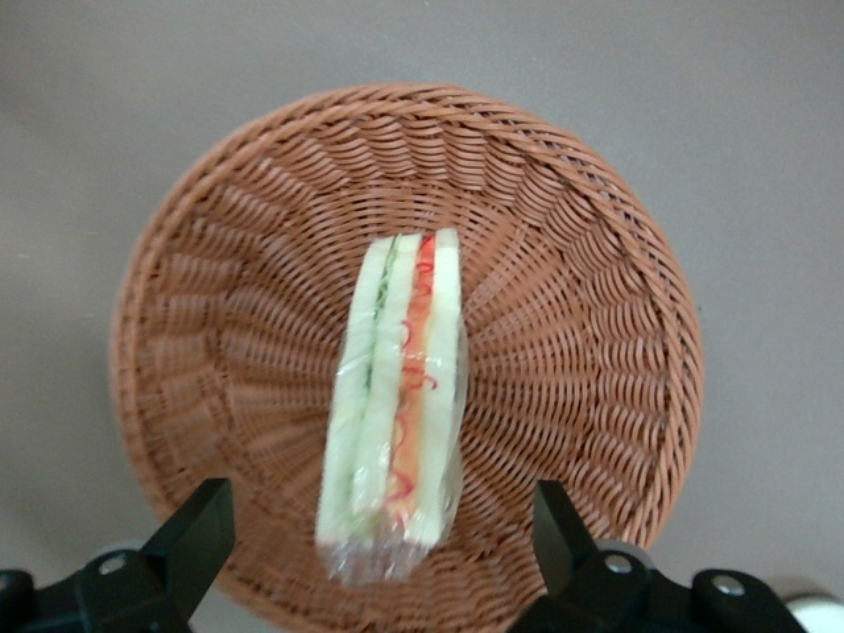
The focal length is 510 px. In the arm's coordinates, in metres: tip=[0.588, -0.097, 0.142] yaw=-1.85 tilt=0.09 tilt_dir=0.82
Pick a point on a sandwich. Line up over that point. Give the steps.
Sandwich: at (396, 409)
Where the gripper would land: (398, 454)
Offset right in the image ≈ -0.002 m
Offset up in the image ≈ 0.014 m
Image right, in the arm's axes = (cos(yaw), sin(yaw)) = (cos(-1.85), sin(-1.85)) = (-0.276, -0.961)
Image up, in the arm's axes = (-sin(yaw), cos(yaw)) = (0.961, -0.276)
Move = offset right * image right + offset up * image up = -0.002 * (-0.276, -0.961) + 0.014 * (0.961, -0.276) = (0.014, -0.002) m
New position = tip + move = (0.588, -0.097) + (0.014, -0.002) = (0.602, -0.099) m
Length of the move = sqrt(0.014^2 + (-0.002)^2) = 0.014 m
Lined up before the move (within 0.02 m)? 0.014 < 0.02, so yes
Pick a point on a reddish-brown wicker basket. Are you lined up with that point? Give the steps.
Reddish-brown wicker basket: at (594, 331)
Where the gripper would land: (398, 454)
Offset right in the image ≈ 0.094 m
Offset up in the image ≈ 0.033 m
Image right, in the arm's axes = (cos(yaw), sin(yaw)) = (cos(-1.85), sin(-1.85)) = (-0.276, -0.961)
Image up, in the arm's axes = (-sin(yaw), cos(yaw)) = (0.961, -0.276)
Move = offset right * image right + offset up * image up = 0.094 * (-0.276, -0.961) + 0.033 * (0.961, -0.276) = (0.006, -0.099) m
New position = tip + move = (0.588, -0.097) + (0.006, -0.099) = (0.594, -0.196) m
Length of the move = sqrt(0.006^2 + (-0.099)^2) = 0.099 m
Lined up (within 0.02 m)? 0.099 >= 0.02, so no
